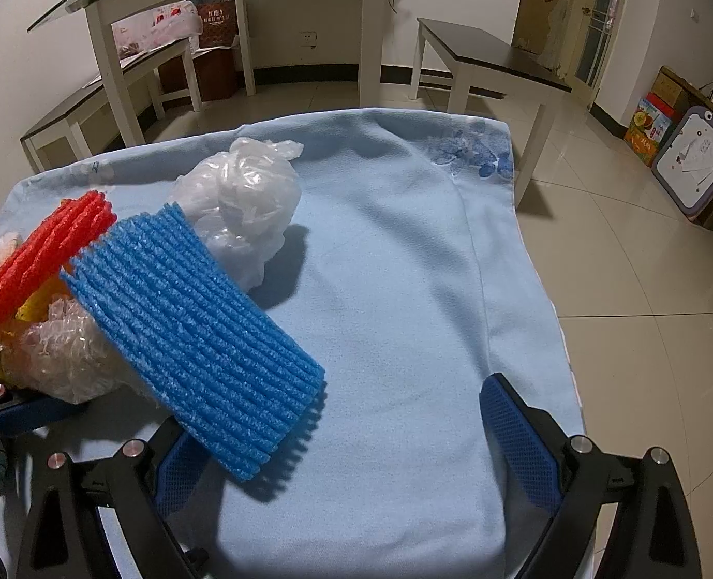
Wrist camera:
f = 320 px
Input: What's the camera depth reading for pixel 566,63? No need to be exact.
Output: 188 cm
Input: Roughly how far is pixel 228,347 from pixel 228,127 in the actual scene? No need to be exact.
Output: 143 cm
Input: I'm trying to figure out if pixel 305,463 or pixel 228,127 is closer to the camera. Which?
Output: Pixel 305,463
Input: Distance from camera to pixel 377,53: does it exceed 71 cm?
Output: Nope
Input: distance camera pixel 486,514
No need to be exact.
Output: 8 cm
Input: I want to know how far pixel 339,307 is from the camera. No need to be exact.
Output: 14 cm
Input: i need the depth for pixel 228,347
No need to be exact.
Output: 10 cm
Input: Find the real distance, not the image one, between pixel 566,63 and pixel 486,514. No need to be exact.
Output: 337 cm
